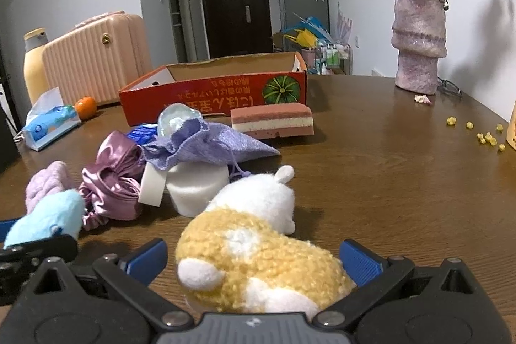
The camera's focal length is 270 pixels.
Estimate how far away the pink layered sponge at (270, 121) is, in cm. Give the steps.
Real span ≈ 9.7 cm
Edge pixels: (231, 124), (312, 118)
Span in pixels = sqrt((312 - 231)^2 + (124 - 118)^2) = 81 px
Distance from the camera = focal length * real span / span in pixels = 270 * 9.7 / 81 = 32.3 cm
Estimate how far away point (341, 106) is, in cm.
43.2
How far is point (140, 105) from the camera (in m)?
0.42
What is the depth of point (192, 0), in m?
3.57
